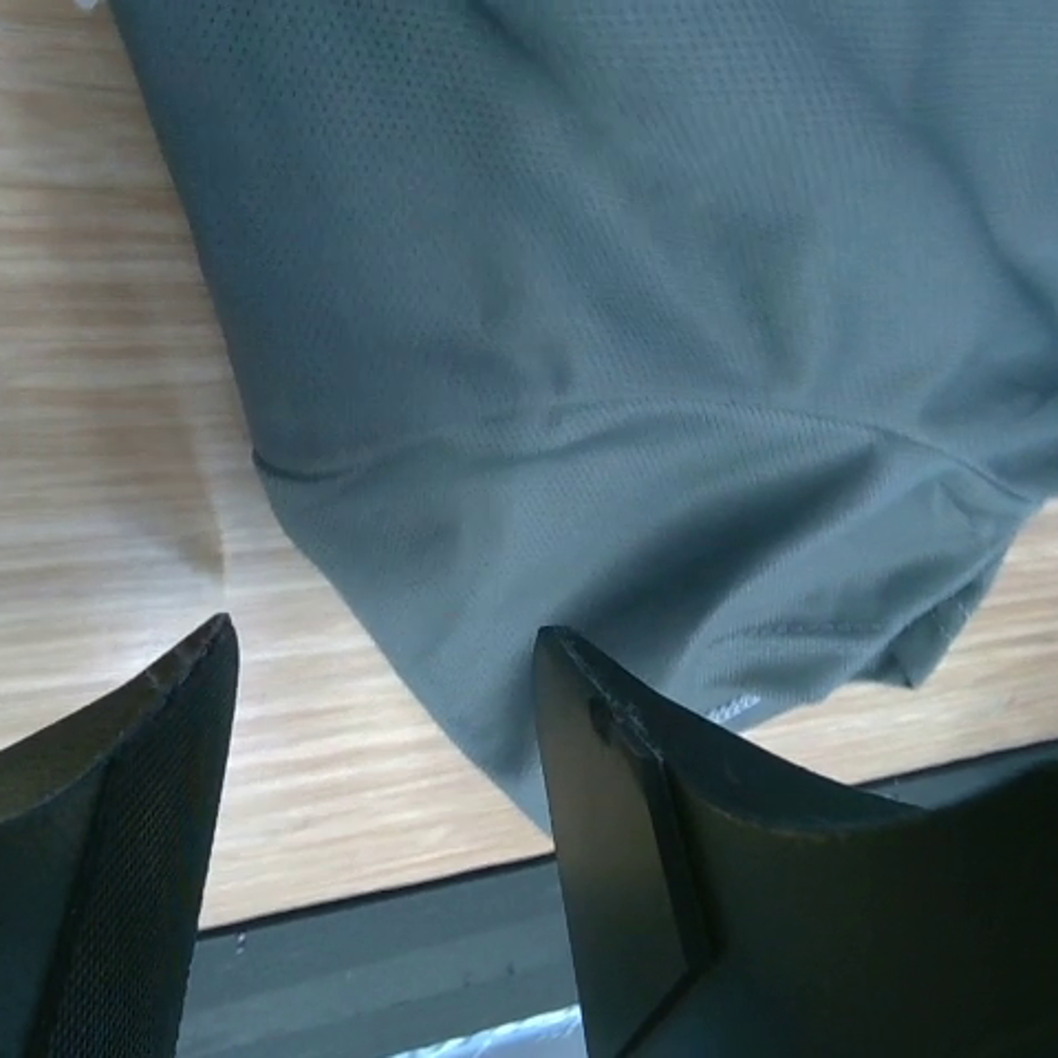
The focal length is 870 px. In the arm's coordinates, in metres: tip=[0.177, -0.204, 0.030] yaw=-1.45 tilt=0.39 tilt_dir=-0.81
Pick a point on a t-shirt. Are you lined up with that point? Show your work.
T-shirt: pixel (675, 329)
Spot straight below the gripper: (365, 585)
Gap right in the image ≈ 0.056 m
Gap up in the image ≈ 0.045 m
Image right, in the arm's axes = (cos(yaw), sin(yaw)) = (cos(-1.45), sin(-1.45)) = (0.121, -0.993)
Image up, in the arm's axes = (-sin(yaw), cos(yaw)) = (0.993, 0.121)
Move = gap right * image right + gap up * image up = 0.056 * (0.121, -0.993) + 0.045 * (0.993, 0.121) = (0.051, -0.050) m
Target = tip + move = (0.177, -0.204) + (0.051, -0.050) = (0.228, -0.254) m
Distance to move = sqrt(0.051^2 + (-0.050)^2) = 0.071 m
Lined up (within 0.02 m)? 0.071 >= 0.02, so no
